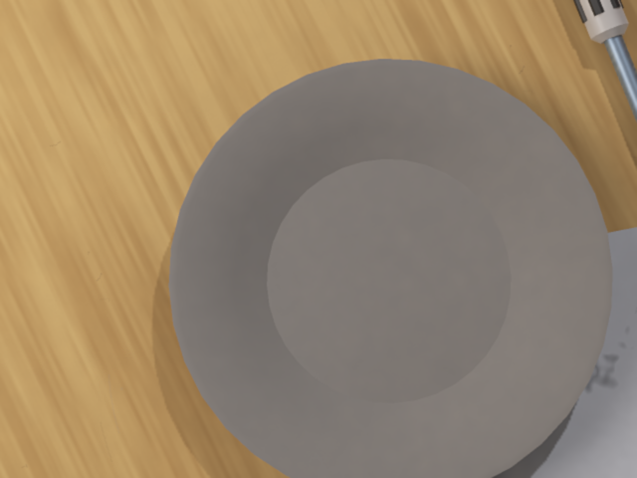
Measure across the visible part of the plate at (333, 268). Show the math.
Actual size ~ 17.1 cm
Edge pixels: (170, 268), (612, 268)
Size in pixels = 612 - 170 = 442 px
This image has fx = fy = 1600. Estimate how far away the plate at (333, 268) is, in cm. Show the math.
Depth = focal length * actual size / size in pixels = 1600 * 17.1 / 442 = 61.9 cm
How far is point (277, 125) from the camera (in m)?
0.628
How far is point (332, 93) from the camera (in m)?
0.628
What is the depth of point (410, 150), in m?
0.638
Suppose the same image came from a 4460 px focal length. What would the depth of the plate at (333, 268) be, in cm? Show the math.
Depth = focal length * actual size / size in pixels = 4460 * 17.1 / 442 = 172.5 cm
